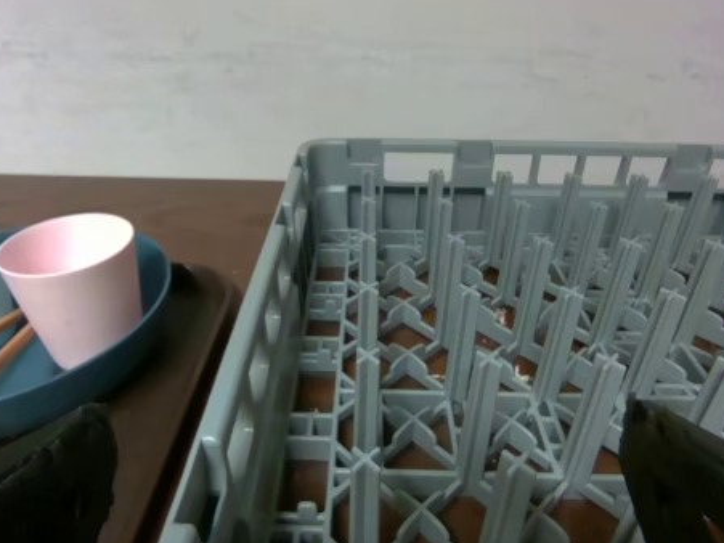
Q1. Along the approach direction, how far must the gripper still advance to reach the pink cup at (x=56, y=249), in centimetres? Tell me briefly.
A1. 22.8 centimetres more.

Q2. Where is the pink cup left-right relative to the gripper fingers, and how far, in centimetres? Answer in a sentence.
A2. I'd say 19.2 centimetres left.

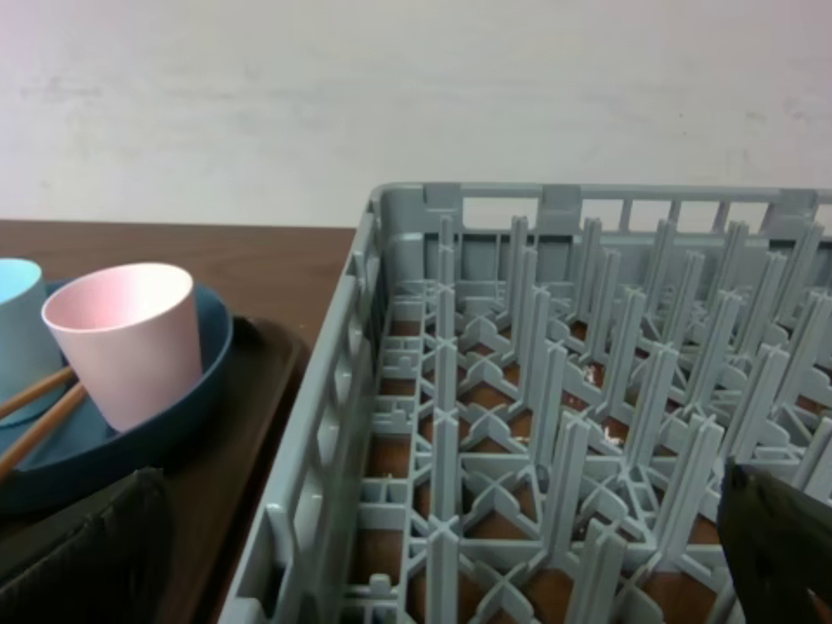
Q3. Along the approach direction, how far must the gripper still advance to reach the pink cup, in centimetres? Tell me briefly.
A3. 18.7 centimetres more.

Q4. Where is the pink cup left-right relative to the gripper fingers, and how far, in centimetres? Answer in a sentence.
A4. I'd say 15.0 centimetres left.

